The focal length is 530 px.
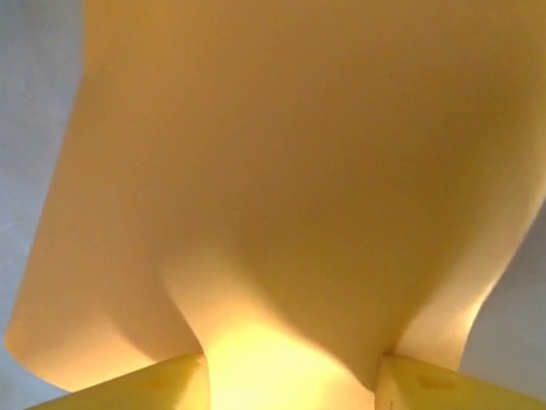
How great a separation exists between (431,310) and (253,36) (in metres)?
0.055

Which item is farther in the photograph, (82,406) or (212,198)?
(212,198)

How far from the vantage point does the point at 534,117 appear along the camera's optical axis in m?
0.071

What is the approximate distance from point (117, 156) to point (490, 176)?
0.078m

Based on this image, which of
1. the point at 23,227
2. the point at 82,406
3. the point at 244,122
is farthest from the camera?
the point at 23,227

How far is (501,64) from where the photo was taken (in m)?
0.071

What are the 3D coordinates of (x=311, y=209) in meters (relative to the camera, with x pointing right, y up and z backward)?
(0.007, -0.001, -0.094)

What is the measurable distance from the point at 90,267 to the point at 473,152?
9.7 cm

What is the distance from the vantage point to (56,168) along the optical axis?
5.11 inches

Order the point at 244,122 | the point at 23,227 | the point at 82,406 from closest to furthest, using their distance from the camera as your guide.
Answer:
the point at 82,406, the point at 244,122, the point at 23,227

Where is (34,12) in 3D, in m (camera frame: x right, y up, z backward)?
(-0.054, 0.044, -0.119)

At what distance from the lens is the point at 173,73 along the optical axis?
10.2 centimetres

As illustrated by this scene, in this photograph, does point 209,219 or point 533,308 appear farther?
point 209,219

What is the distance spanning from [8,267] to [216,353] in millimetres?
77

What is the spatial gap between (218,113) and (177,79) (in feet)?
0.037

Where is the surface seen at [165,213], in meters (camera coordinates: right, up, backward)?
(-0.023, -0.002, -0.114)

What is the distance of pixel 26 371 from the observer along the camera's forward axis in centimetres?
16.5

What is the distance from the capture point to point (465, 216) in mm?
80

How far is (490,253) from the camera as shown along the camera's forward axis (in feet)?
0.260

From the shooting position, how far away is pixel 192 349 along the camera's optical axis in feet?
0.391

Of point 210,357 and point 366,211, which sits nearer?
point 366,211

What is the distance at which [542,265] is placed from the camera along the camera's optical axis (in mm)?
76

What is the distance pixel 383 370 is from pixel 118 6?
85mm
